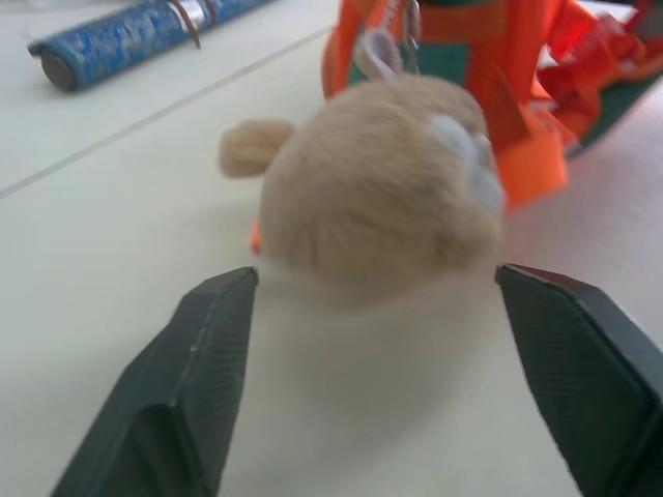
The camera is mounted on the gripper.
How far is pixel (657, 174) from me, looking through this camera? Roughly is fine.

About 226mm.

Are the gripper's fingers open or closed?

Open

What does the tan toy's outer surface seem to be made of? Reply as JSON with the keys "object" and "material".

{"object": "tan toy", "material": "soft plush fabric"}

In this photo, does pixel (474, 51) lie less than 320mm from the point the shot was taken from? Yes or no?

Yes.

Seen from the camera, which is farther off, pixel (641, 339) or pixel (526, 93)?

Pixel (526, 93).

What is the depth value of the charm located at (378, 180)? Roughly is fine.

About 102mm.

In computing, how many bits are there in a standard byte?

Eight bits

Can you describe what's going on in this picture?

A small tan plush toy on a loop and chain sits between two dark gripper fingers, above or on a pale surface. Behind it is something bright orange and green with strap-like pieces, and a blue patterned cylinder lies at the upper left. The close-up parts of the view are rather blurry.

